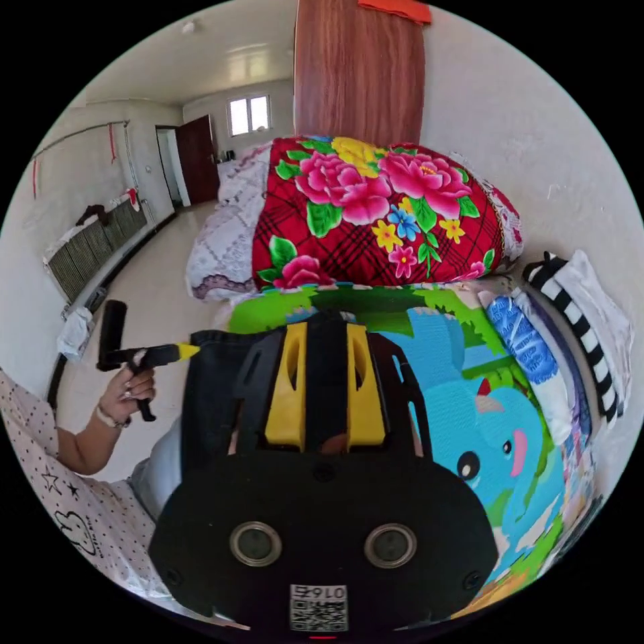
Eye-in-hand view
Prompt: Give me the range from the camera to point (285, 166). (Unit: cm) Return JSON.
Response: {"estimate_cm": 39.0}

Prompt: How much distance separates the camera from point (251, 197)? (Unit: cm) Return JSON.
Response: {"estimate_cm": 37.2}

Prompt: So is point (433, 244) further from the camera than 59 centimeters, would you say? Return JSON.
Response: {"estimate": false}

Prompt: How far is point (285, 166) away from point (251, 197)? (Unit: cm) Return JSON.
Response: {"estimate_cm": 13.8}

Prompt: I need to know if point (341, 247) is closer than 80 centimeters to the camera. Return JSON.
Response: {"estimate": true}

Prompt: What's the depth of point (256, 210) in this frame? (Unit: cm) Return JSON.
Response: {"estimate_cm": 35.2}

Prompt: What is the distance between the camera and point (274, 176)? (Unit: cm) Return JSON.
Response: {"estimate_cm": 38.6}

